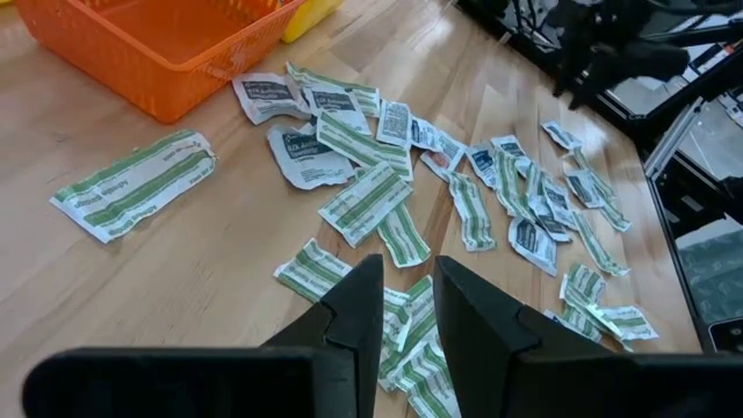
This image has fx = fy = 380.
**Suppose someone pokes the orange basket at x=130, y=40 so it slides left in the picture; does it go toward the centre or away from the centre of the frame?**
Away from the centre.

**Turning the photo 90 degrees so its left edge becomes the bottom, would the green-striped adhesive bandage packet at x=107, y=202 be below or above the gripper?**
Below.

**Nudging the green-striped adhesive bandage packet at x=107, y=202 sideways with fingers on its left side in the camera's view: toward the gripper or away from the gripper?**
Toward the gripper.

